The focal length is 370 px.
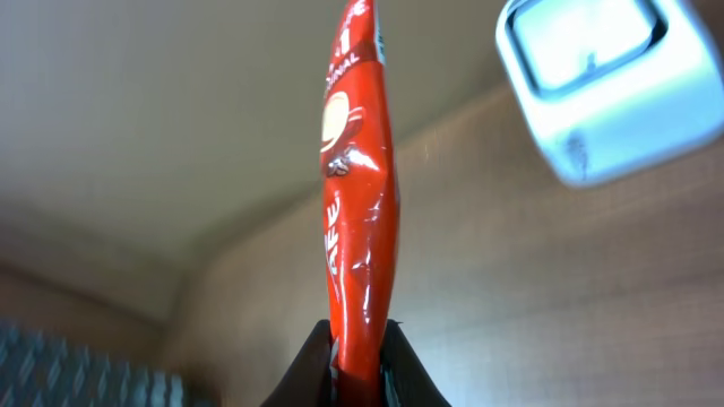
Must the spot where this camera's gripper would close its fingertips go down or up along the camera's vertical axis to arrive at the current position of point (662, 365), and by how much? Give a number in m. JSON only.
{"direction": "down", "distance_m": 0.047}

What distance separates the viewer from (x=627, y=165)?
0.237m

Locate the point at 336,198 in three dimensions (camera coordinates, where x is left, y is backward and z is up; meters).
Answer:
(0.005, -0.089, 0.001)

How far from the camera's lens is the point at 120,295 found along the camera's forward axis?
728 millimetres

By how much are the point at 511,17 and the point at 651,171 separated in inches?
5.51

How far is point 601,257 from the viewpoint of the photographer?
0.746 ft

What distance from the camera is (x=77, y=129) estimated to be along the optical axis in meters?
0.487

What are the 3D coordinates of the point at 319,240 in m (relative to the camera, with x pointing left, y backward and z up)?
(0.050, -0.477, -0.049)

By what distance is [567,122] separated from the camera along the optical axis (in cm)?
22.3

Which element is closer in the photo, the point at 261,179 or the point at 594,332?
the point at 594,332

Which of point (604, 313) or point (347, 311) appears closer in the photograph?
point (347, 311)

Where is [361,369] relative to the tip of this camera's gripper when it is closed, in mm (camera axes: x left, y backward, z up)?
(-1, 21, 1)

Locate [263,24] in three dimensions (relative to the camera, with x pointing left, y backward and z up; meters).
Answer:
(0.091, -0.348, 0.170)

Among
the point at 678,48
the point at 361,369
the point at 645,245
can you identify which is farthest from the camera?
the point at 645,245

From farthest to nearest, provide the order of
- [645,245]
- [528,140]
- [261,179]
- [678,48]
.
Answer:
[261,179] → [528,140] → [645,245] → [678,48]

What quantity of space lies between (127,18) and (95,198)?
383 millimetres

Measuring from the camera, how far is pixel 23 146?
0.523m

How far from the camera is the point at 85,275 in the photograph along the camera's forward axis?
705 mm

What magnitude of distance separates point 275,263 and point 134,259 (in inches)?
16.37

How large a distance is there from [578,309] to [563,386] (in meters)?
0.046

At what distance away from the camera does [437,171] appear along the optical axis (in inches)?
14.87

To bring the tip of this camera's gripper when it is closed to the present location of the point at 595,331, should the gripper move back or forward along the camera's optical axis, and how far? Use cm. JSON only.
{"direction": "forward", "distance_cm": 11.5}

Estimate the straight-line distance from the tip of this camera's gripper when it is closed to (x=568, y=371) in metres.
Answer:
0.179

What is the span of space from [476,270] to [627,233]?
0.102 metres

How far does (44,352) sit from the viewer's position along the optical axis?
0.356 m

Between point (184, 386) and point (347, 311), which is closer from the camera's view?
point (347, 311)

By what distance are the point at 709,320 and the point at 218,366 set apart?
1.695 feet
